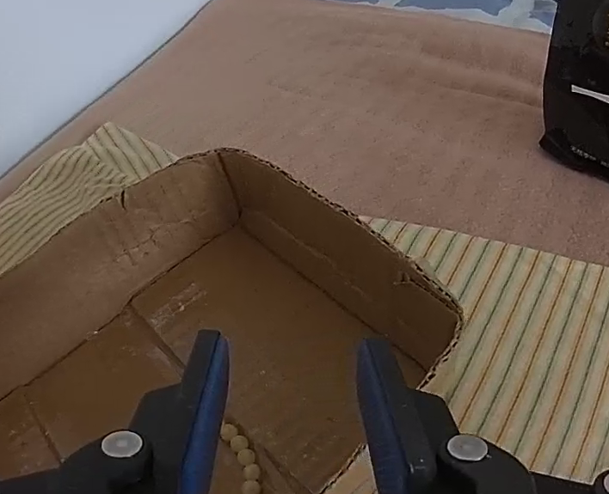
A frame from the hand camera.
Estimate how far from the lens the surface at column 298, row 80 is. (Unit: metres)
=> It's roughly 0.436 meters from the lens.
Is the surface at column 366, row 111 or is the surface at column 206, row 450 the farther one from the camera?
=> The surface at column 366, row 111, it's more distant.
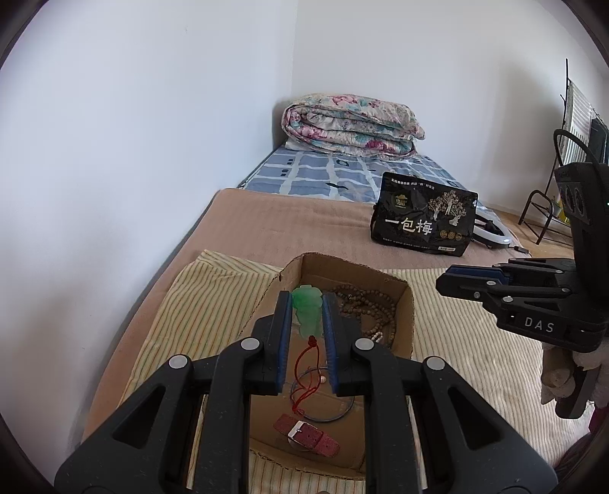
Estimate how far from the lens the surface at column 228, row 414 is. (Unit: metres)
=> It's roughly 0.046 meters from the lens.
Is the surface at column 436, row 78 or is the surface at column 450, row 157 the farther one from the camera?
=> The surface at column 450, row 157, it's more distant.
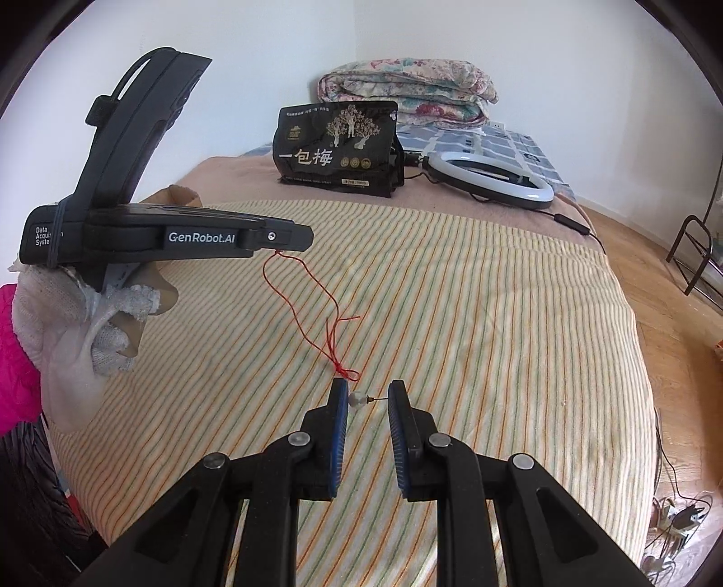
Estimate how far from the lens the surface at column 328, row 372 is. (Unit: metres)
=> It's roughly 0.204 meters from the lens.
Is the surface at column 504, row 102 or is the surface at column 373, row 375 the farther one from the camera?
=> The surface at column 504, row 102, it's more distant.
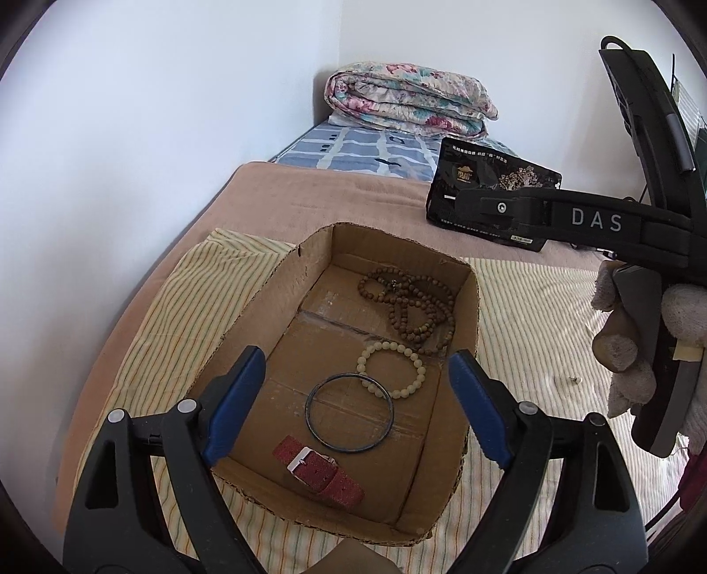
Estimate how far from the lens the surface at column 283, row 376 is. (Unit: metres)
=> It's roughly 0.222 meters from the lens.
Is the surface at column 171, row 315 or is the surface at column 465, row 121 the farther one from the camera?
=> The surface at column 465, row 121, it's more distant.
